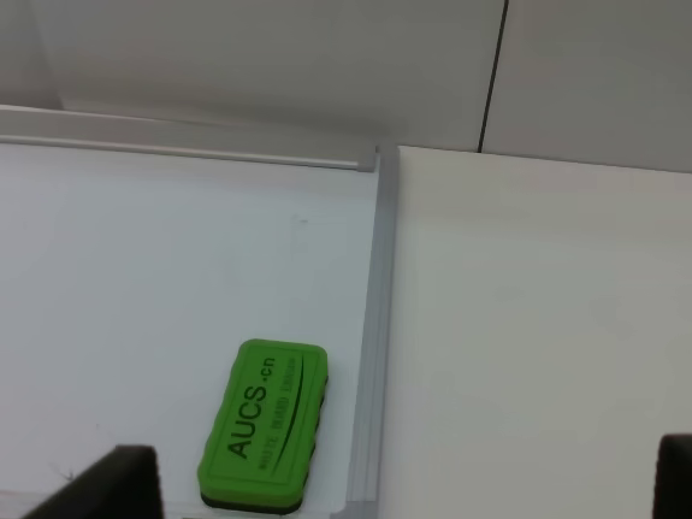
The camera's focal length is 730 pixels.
the eraser grip opening	5.9 cm
the eraser depth from viewpoint	42.3 cm
